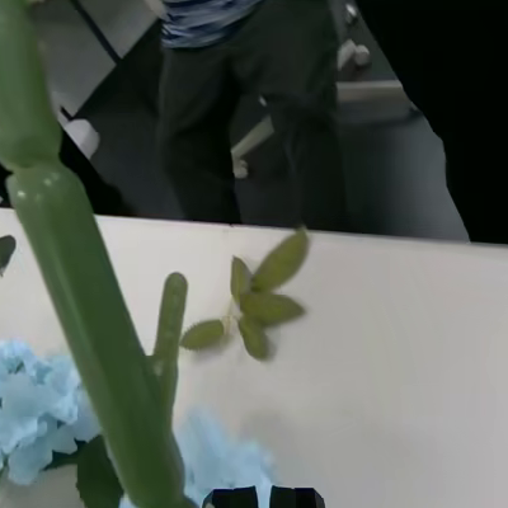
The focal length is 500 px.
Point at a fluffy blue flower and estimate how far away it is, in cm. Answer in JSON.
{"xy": [15, 408], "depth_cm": 42.0}
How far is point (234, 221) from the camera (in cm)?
141.6
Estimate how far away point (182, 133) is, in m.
1.294
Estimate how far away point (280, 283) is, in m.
0.474
